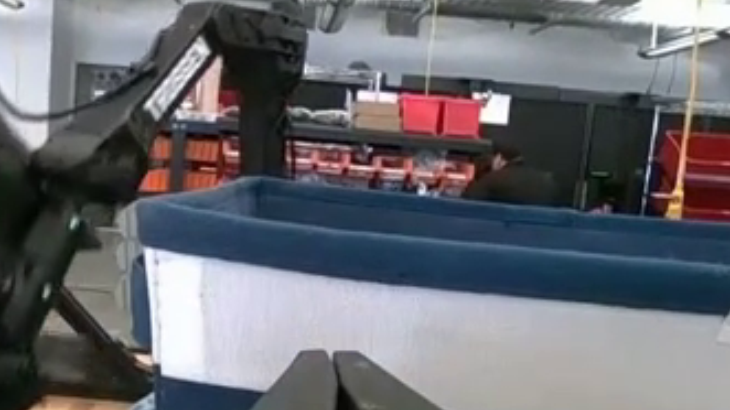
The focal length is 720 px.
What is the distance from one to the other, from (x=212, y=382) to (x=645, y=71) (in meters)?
5.192

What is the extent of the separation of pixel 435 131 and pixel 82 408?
66.02 inches

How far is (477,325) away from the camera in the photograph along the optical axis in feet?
0.502

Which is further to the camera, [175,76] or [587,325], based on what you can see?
[175,76]

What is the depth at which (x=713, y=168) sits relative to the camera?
3.923 m

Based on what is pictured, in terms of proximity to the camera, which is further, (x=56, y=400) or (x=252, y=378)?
(x=56, y=400)

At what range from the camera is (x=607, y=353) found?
0.157m

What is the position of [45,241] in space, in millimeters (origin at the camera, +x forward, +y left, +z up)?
(485, 229, -25)

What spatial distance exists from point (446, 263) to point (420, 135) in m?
2.056

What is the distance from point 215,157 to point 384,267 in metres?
2.329

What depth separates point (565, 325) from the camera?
0.156 metres

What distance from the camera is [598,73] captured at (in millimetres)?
4901

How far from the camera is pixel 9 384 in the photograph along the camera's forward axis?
0.428 meters

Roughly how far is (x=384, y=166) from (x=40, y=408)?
63.71 inches

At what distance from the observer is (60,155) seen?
1.660 feet

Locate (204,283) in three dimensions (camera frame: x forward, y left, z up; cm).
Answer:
(14.8, 3.4, -1.7)

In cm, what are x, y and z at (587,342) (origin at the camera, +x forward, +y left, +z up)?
(15.7, -4.6, -2.9)

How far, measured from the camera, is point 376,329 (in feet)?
0.496

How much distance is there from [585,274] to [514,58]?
4899 millimetres

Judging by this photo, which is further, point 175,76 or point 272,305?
point 175,76

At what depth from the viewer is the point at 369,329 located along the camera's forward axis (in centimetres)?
15.1
